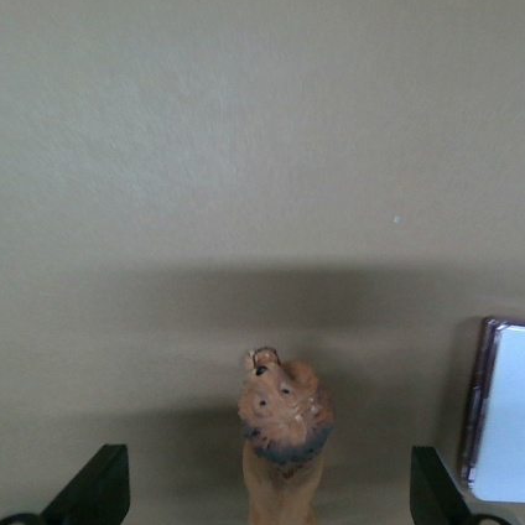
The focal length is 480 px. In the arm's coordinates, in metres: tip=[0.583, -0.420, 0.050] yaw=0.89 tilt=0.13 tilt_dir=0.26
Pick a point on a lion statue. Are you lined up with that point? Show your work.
Lion statue: pixel (282, 462)
Where the gripper would land: (270, 456)
Offset right in the picture ≈ 0.003 m
Offset up in the picture ≈ -0.002 m
Picture right, in the arm's axes = (cos(yaw), sin(yaw)) = (cos(0.89), sin(0.89)) = (0.629, 0.777)
Picture up, in the arm's axes = (-sin(yaw), cos(yaw)) = (-0.777, 0.629)
Move = offset right * picture right + offset up * picture up = 0.003 * (0.629, 0.777) + (-0.002) * (-0.777, 0.629) = (0.003, 0.001) m
Target = tip + move = (0.583, -0.420) + (0.003, 0.001) = (0.586, -0.419) m
Length of the move = sqrt(0.003^2 + 0.001^2) = 0.003 m
Lined up (within 0.02 m)? 0.003 < 0.02, so yes
